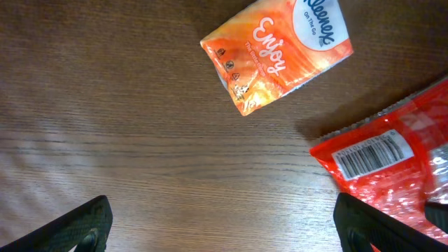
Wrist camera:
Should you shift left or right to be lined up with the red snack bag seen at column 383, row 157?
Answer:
right
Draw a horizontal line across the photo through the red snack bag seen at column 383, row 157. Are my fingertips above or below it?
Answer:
below
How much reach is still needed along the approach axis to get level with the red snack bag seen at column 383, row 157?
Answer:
roughly 5.7 centimeters
